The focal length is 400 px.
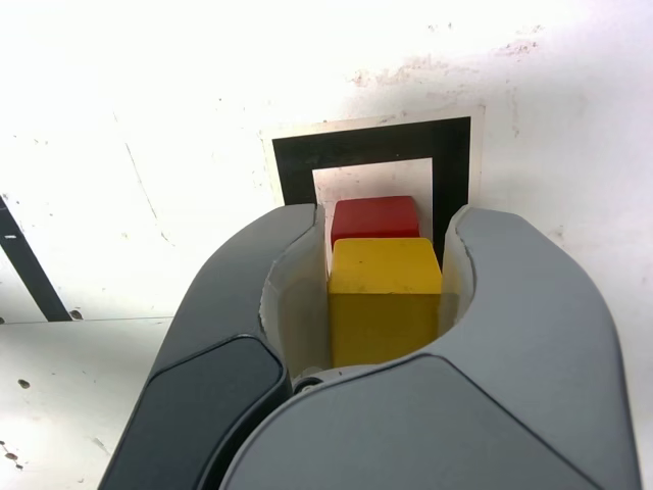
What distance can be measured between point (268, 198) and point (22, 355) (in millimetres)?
245

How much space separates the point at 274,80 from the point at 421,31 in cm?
6.9

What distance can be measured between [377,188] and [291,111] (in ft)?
0.19

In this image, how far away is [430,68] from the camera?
0.588 ft

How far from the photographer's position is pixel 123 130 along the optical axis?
207 mm

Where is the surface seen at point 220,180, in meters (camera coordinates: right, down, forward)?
(-0.055, -0.035, 0.216)

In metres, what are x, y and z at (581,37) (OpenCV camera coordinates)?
(0.109, -0.088, 0.167)

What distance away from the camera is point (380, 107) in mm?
189

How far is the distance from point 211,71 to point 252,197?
0.07 metres

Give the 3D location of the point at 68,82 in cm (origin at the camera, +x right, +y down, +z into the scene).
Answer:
(-12.8, -8.2, 19.8)

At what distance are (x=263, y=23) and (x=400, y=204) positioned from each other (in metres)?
0.10

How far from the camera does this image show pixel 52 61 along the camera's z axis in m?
0.19

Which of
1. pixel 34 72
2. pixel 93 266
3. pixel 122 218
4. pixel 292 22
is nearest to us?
pixel 292 22

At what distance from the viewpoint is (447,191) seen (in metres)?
0.21

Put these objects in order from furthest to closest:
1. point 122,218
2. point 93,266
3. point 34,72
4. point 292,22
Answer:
point 93,266
point 122,218
point 34,72
point 292,22

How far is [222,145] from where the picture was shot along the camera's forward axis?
0.21 metres

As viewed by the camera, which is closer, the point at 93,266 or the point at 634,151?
the point at 634,151

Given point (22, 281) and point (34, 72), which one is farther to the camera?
point (22, 281)

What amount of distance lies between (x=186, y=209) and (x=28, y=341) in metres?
0.18

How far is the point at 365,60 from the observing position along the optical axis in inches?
7.09

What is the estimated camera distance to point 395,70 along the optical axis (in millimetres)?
181

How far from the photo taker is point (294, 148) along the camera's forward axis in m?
0.20
